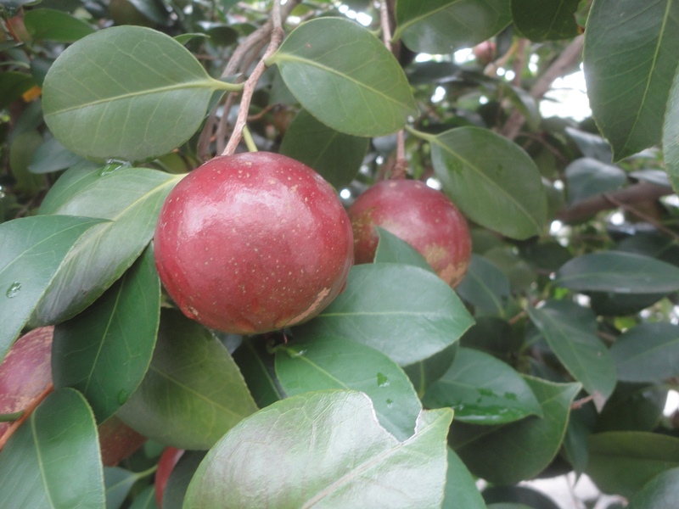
Prompt: camera to the surface at (126, 307) distance pls
A rough figure will do. Tell me briefly.
Response: The camera is 25 cm from the surface at (126, 307).

Prompt: Q: distance between the red camellia fruit at pixel (253, 243) and the green leaf at pixel (126, 94)? A rough figure will do. Tell me briefly.
Response: Straight line: 8 cm.

Prompt: Give me the direct distance from the surface at (432, 43) to the surface at (443, 155). A rough figure will do. Tell me briefly.
Response: roughly 5 cm

Prompt: Next, the distance between the surface at (491, 366) and the surface at (126, 307). A rough figure will do. Tell me briefly.
Response: ~16 cm

Prompt: What is the distance between the camera and the green leaf at pixel (126, 94)? A rough figure will do. Tell me briefly.
Response: About 27 cm.

Prompt: Does the red camellia fruit at pixel (253, 243) or the surface at (432, 43) sit farther from the camera? Tell me briefly.
Response: Farther: the surface at (432, 43)

Prompt: How much distance separates the camera from the surface at (443, 155)? A rough figure will do. Tell me briefly.
Response: 36 cm, roughly.

